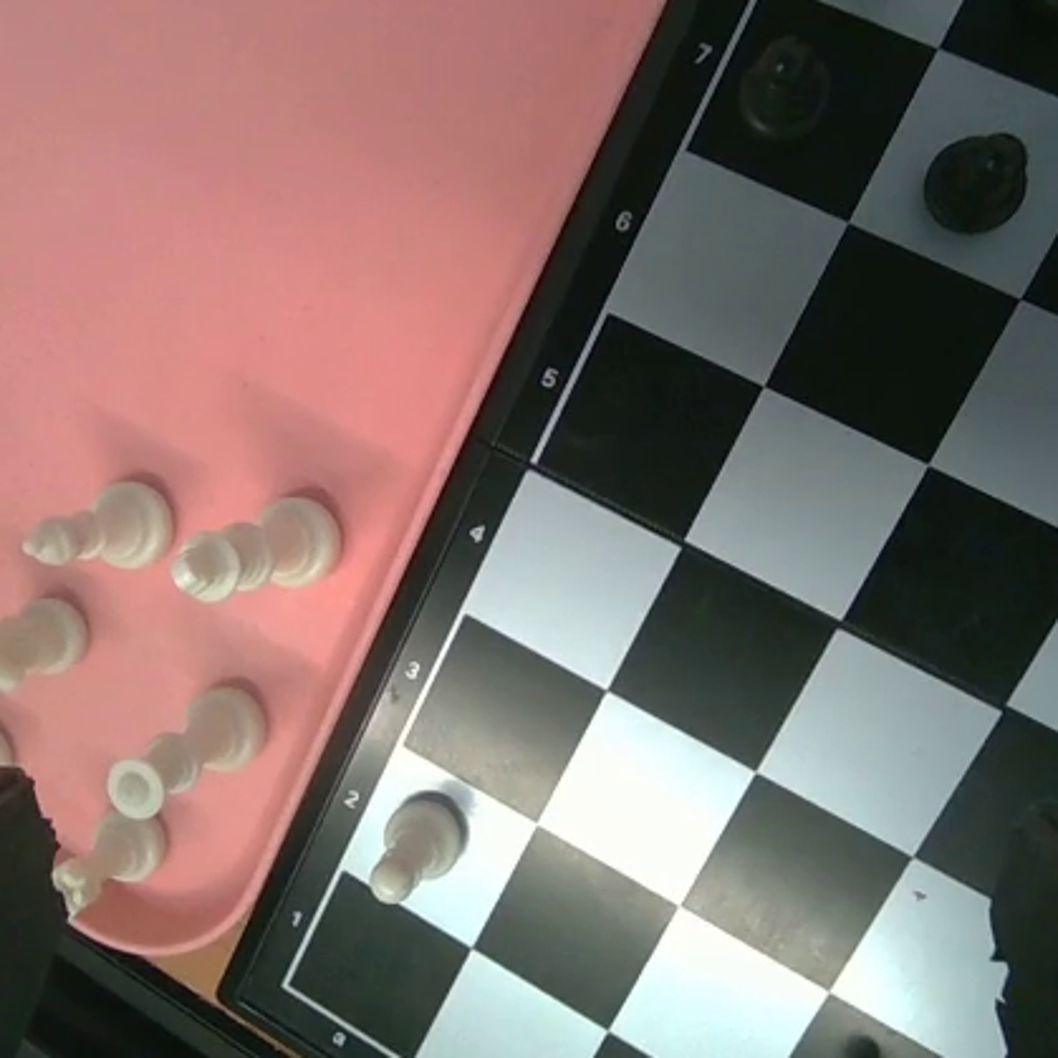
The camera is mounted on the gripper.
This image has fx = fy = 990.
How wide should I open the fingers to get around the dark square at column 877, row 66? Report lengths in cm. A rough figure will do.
3

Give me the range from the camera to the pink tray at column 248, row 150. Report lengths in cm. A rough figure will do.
21

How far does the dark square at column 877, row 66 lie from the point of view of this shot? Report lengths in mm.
169

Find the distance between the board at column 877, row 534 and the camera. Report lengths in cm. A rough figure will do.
18

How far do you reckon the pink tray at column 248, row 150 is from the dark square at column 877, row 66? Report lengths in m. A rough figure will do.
0.13

